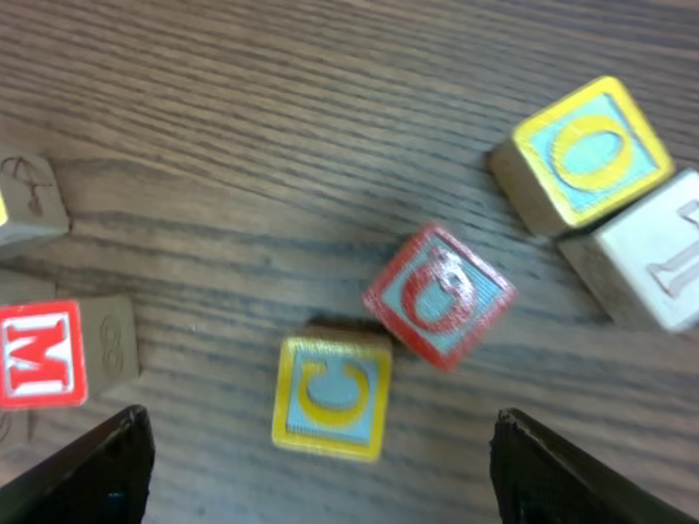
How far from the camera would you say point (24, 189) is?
I'd say 5.7 inches.

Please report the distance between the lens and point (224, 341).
6.2 inches from the camera.

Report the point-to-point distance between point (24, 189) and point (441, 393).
roughly 5.9 inches

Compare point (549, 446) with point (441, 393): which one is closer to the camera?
Should be point (549, 446).

